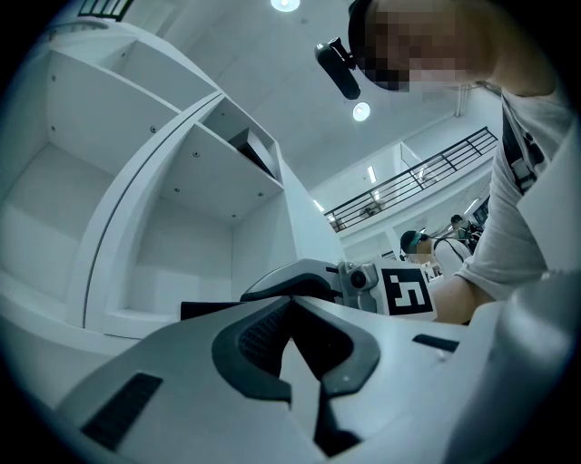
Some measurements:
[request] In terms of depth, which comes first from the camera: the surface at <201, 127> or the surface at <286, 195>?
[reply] The surface at <201, 127>.
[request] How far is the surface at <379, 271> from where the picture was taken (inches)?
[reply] 5.3 in.
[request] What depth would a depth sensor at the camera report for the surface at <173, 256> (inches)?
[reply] 10.9 in.
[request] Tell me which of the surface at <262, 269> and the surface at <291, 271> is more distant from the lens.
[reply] The surface at <262, 269>.
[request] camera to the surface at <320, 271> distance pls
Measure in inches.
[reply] 6.1 in.
